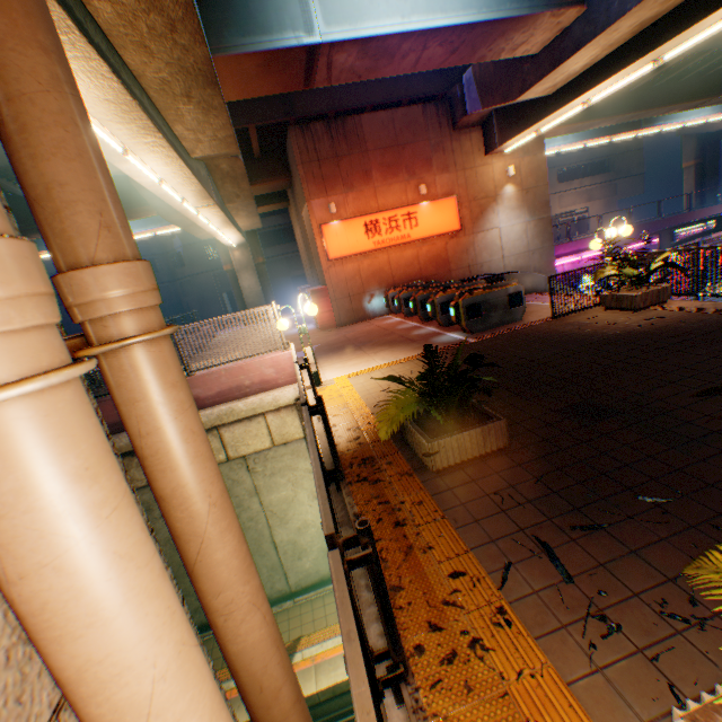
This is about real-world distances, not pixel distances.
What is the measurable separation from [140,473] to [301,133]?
1445 centimetres

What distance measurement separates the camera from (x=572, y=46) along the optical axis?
33.1 feet

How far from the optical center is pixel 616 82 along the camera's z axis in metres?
11.2

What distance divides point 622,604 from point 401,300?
13.7 metres

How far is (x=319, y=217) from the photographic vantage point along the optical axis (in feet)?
53.6

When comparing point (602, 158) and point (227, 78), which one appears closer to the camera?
point (227, 78)

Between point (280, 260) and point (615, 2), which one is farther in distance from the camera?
point (280, 260)

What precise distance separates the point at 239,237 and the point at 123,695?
1042 inches

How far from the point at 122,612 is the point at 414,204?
18.3m

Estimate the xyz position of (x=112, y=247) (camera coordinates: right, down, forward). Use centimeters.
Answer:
(-66, -30, 95)

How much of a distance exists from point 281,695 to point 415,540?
2.31 meters

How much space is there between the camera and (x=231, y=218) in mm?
19328

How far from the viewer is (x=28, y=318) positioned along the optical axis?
20.5 inches

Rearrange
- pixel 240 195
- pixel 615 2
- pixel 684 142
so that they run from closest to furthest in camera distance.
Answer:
pixel 615 2 < pixel 240 195 < pixel 684 142

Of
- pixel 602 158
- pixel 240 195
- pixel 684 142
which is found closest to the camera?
pixel 240 195

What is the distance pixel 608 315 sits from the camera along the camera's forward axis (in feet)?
30.1

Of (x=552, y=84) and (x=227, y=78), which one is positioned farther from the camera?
(x=552, y=84)

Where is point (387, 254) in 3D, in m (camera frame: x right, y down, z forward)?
(1.27, -5.12, 17.33)

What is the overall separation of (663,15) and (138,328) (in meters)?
14.4

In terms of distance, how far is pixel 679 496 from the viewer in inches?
128

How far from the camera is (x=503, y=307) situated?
1052cm

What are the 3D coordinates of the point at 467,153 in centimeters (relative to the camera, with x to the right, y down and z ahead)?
(507, -985, 1717)

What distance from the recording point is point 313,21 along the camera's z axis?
823 cm
